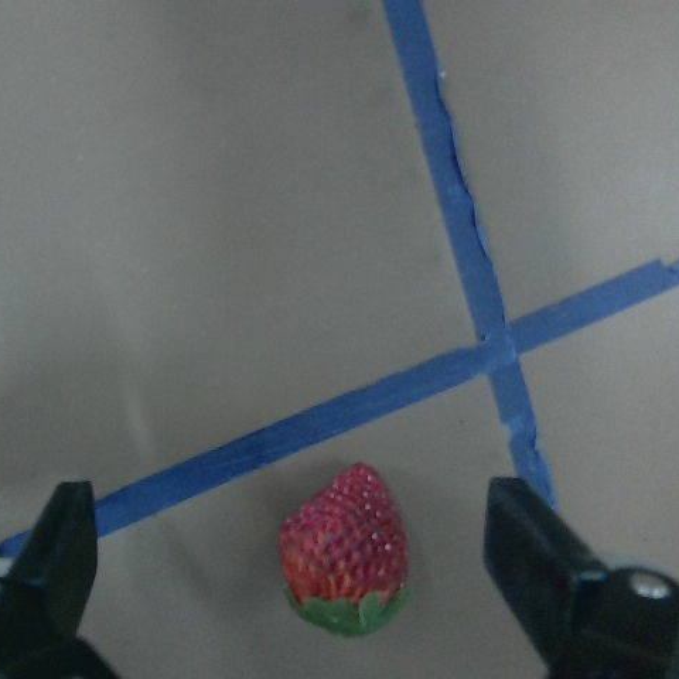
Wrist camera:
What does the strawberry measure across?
30mm.
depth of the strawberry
149mm.
